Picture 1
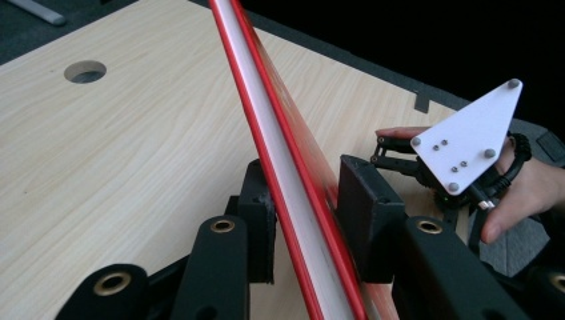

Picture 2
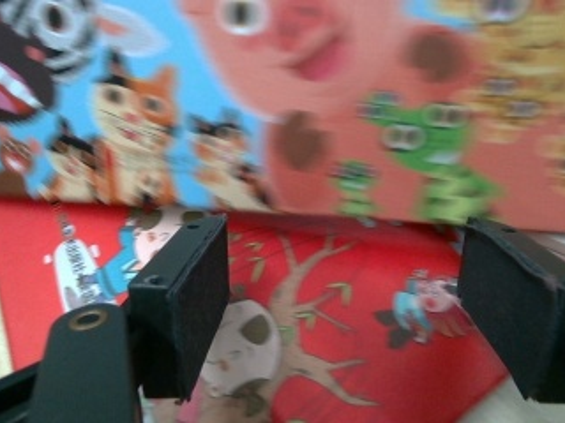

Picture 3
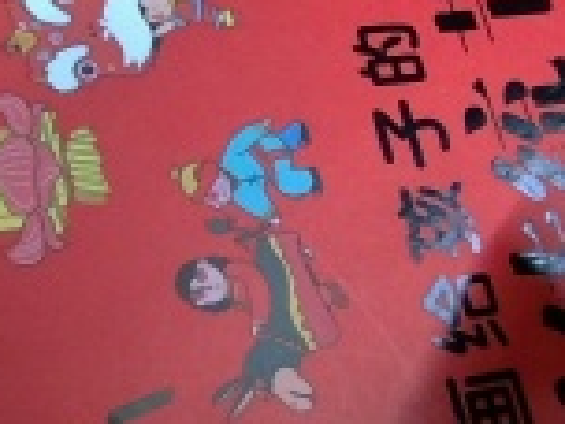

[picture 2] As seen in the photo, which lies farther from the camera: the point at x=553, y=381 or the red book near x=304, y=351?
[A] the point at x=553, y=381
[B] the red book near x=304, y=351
B
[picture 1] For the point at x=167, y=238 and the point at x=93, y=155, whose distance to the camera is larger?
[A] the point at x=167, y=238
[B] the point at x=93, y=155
B
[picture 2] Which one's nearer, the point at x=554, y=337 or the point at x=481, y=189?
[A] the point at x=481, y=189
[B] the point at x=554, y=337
B
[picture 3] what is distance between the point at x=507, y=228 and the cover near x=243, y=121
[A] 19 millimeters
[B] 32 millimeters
B
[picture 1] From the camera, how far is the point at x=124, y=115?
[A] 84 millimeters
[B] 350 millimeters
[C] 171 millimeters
B
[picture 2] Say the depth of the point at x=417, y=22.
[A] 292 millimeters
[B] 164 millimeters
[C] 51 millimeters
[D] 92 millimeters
D
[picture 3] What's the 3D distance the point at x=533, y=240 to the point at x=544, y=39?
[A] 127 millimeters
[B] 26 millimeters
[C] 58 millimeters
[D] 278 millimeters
B
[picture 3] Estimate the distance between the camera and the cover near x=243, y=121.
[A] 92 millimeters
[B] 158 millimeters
A
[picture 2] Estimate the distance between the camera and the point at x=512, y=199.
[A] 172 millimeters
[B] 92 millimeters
B
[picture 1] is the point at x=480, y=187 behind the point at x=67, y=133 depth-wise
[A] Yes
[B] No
B
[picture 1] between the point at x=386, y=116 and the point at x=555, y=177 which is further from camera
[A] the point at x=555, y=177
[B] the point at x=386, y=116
B
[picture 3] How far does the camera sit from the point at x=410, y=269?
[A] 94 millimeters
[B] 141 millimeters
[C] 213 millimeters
A
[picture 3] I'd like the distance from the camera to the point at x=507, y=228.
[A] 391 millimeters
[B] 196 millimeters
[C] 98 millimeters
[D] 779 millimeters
C
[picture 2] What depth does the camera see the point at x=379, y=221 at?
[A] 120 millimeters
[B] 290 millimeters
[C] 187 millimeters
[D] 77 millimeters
A
